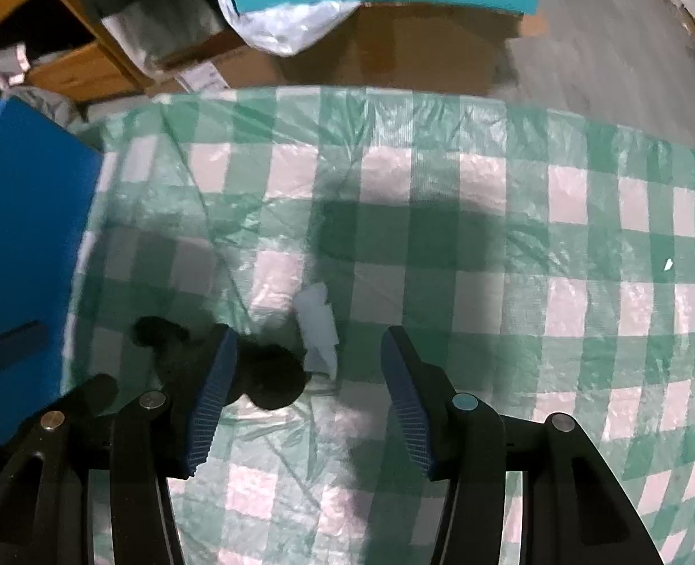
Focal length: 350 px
**How much distance separates the camera from the spot at (335, 2)?
A. 28.3 centimetres
B. 14.2 centimetres
C. 56.5 centimetres**
A.

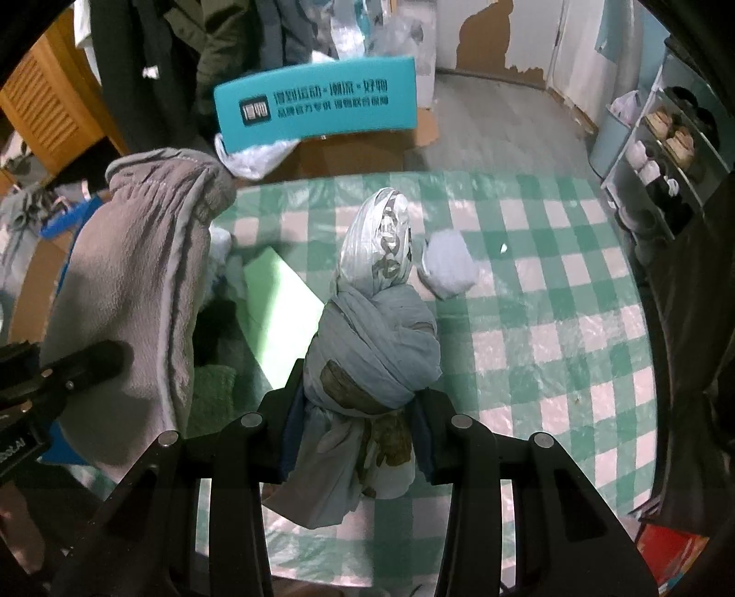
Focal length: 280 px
**How much distance separates the camera from the spot at (412, 518)?
A. 4.3 centimetres
B. 8.5 centimetres
C. 17.0 centimetres
D. 33.9 centimetres**
C.

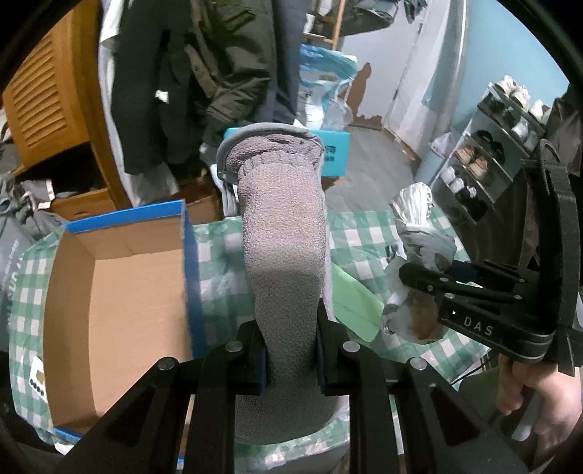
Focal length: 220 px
**How much distance separates the camera from the spot at (176, 255)?
A. 34.3 centimetres
B. 70.1 centimetres**
A.

